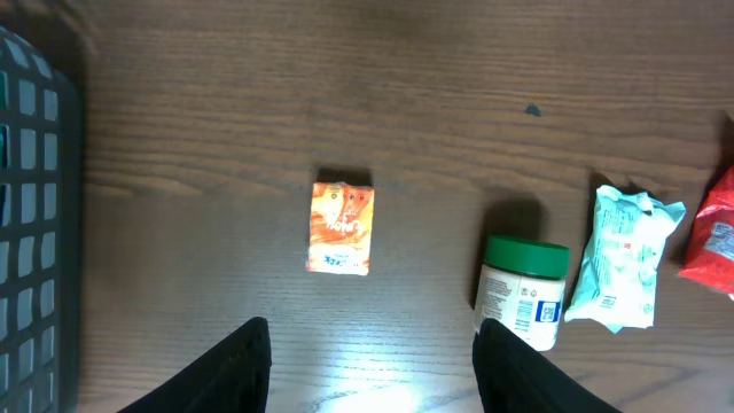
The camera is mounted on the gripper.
Input: Shove the jar away from the red pouch: does it go right or left in this picture?
Output: Left
Input: If something is placed just right of the jar in the picture, is it on the side of the jar that faces the red pouch?
Output: Yes
Input: To keep the white pack in the shot while discarding one half, right or left, which half goes?
Output: Left
